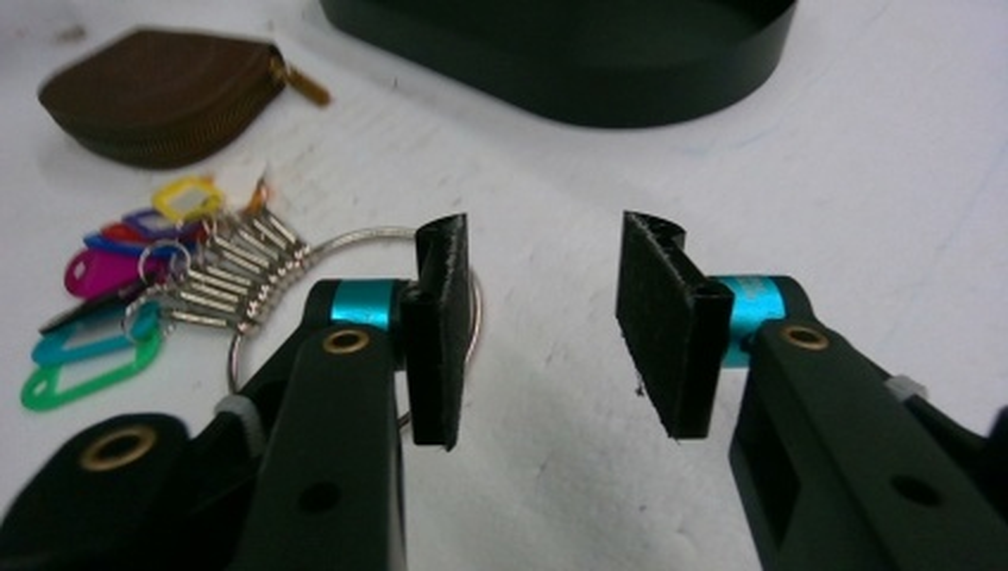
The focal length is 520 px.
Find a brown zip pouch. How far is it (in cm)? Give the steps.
Position in the image: (165, 93)
Endpoints: (74, 136), (274, 47)
Size in pixels = sqrt((274 - 74)**2 + (136 - 47)**2) = 219 px
Actual size ~ 10.3 cm
Distance from the camera = focal length * actual size / size in pixels = 520 * 10.3 / 219 = 24.5 cm
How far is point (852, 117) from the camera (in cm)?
20.9
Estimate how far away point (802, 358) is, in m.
0.068
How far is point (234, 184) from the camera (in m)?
0.230
